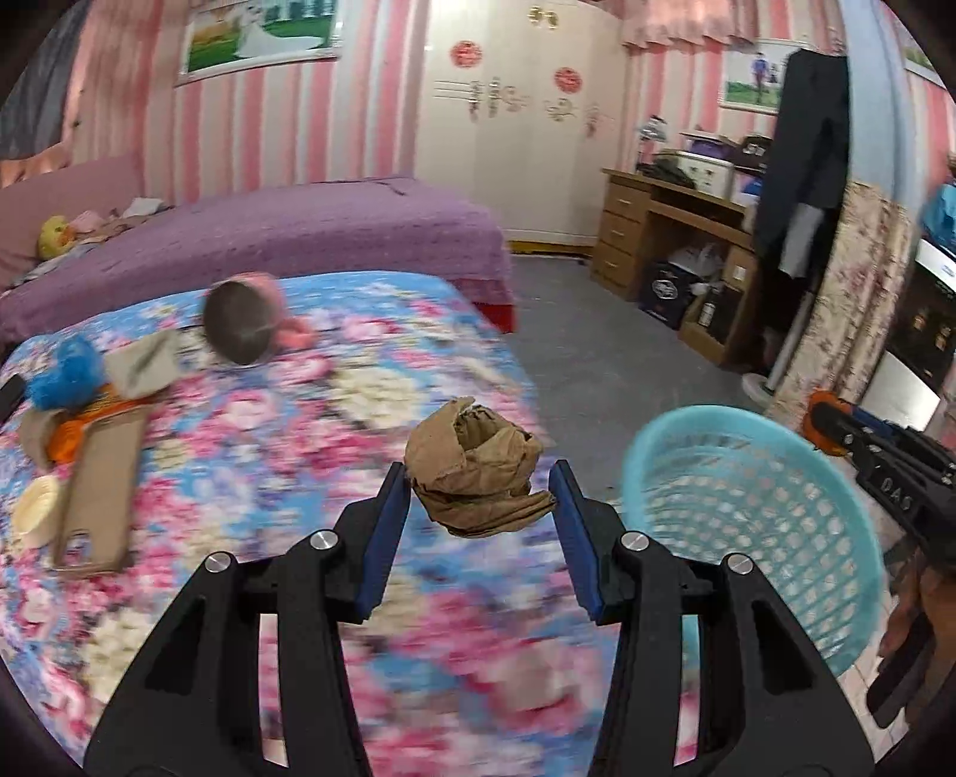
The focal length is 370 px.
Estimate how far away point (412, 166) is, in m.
2.114
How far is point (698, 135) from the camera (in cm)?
145.7
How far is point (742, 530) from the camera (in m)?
0.290
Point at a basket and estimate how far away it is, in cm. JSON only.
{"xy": [759, 520], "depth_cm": 27.3}
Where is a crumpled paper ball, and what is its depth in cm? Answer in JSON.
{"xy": [474, 474], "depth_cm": 10.7}
